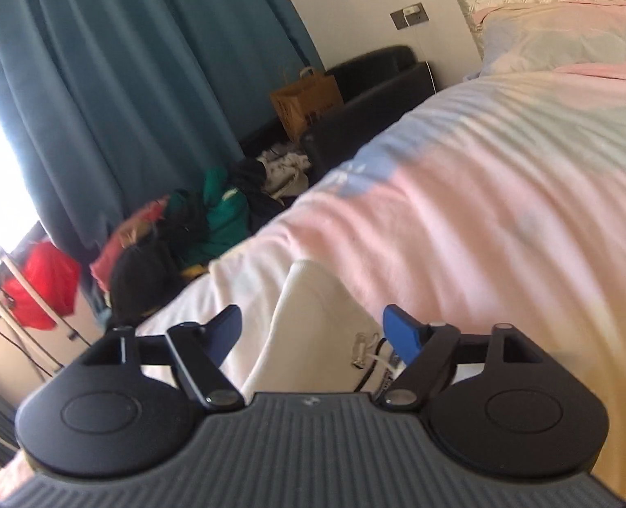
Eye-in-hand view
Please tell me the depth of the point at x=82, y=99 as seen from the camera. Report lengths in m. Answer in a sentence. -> It's roughly 0.862 m from the lens.
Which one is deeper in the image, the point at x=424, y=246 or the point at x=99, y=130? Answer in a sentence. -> I think the point at x=99, y=130.
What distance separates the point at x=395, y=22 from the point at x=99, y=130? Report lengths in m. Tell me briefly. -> approx 1.300 m
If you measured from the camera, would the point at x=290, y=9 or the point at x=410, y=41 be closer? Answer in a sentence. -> It's the point at x=410, y=41.
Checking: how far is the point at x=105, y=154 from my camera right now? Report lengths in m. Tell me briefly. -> 0.995 m, roughly.
